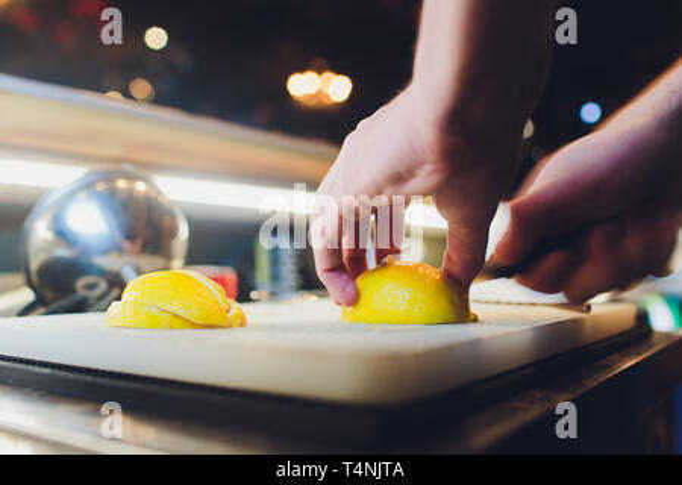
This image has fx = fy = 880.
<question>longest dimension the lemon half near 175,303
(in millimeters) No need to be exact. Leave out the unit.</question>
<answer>73</answer>
